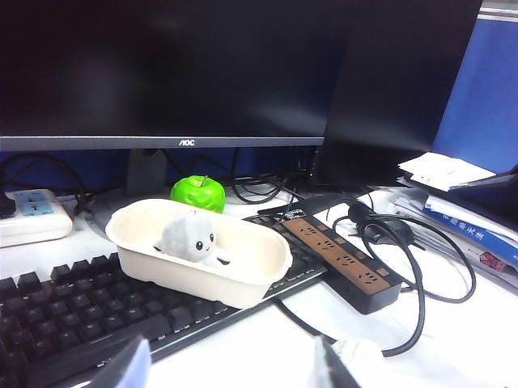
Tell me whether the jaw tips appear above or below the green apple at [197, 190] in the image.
below
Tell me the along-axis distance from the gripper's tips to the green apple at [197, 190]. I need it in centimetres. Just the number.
39.1
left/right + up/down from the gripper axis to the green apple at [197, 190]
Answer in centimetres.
9.2 left, 16.6 down
